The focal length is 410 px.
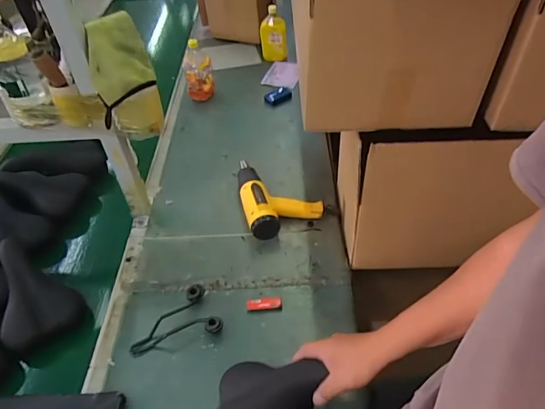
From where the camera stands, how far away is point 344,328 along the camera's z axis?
0.840m

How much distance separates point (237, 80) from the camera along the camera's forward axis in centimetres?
158.6

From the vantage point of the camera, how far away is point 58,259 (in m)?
1.014

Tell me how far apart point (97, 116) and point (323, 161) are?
625 mm

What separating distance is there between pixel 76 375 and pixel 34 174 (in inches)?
22.82

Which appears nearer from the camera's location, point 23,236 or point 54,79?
point 54,79

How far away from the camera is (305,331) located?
85.2 centimetres

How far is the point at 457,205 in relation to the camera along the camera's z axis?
0.743 m

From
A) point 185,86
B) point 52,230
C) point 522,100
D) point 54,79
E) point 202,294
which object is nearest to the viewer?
point 522,100

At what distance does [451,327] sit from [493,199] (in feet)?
1.112

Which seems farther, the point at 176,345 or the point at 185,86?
the point at 185,86

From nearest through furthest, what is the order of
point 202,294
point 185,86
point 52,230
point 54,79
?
point 54,79 → point 202,294 → point 52,230 → point 185,86

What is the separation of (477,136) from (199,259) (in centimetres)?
63.9

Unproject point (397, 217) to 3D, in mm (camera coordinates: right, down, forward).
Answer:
(238, 25, 770)

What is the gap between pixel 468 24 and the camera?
1.933 ft

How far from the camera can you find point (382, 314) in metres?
1.227

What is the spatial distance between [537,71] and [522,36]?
6.8 cm

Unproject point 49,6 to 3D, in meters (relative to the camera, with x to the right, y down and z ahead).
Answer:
(-0.395, -0.352, 0.719)

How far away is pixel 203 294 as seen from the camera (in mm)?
910

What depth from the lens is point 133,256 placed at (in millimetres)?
973

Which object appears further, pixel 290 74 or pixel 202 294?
pixel 290 74

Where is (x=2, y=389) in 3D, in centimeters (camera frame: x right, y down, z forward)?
(-54.1, 37.1, 81.4)

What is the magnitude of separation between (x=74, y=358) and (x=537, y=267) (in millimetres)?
947
